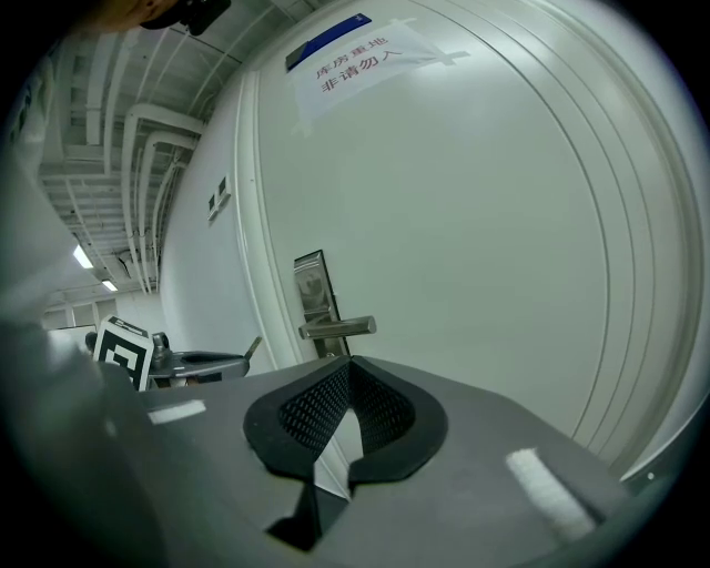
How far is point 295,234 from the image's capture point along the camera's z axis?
0.302m

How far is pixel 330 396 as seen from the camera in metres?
0.082

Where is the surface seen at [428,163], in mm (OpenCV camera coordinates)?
(97, -153, 187)

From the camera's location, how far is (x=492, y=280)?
0.568 ft

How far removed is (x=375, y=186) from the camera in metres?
0.224

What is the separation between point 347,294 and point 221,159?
702 millimetres

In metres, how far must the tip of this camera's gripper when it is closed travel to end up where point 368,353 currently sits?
0.174

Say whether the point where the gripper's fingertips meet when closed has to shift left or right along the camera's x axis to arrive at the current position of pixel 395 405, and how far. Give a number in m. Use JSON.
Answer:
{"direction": "right", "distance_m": 0.025}

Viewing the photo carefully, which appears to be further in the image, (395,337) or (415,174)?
(395,337)

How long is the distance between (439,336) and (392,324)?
0.070 m

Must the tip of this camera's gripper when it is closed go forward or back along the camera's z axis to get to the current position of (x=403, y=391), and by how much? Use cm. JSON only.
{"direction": "back", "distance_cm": 4.0}

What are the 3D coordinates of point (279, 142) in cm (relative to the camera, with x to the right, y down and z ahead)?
(-17.4, -31.0, 29.9)

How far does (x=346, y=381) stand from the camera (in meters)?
0.097

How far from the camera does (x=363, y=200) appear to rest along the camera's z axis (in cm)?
23.5

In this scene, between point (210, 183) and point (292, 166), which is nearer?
point (292, 166)

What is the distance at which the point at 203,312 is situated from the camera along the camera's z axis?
65.9cm

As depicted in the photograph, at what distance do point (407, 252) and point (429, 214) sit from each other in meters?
0.057

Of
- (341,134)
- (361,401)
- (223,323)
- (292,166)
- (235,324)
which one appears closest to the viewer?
(361,401)

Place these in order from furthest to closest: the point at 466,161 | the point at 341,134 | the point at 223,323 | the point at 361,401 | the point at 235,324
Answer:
the point at 223,323, the point at 235,324, the point at 341,134, the point at 466,161, the point at 361,401

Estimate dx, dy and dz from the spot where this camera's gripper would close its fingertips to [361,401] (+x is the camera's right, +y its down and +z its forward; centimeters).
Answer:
(1.0, 2.2, -1.7)

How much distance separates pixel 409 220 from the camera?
0.689 ft

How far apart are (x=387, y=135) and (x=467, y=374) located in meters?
0.368

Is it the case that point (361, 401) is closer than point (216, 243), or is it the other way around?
point (361, 401)

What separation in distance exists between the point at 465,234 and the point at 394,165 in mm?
135

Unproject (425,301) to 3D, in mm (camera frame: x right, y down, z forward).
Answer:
(94, 30, 214)

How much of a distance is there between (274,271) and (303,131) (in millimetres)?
300

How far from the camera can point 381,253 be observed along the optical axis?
23.4cm
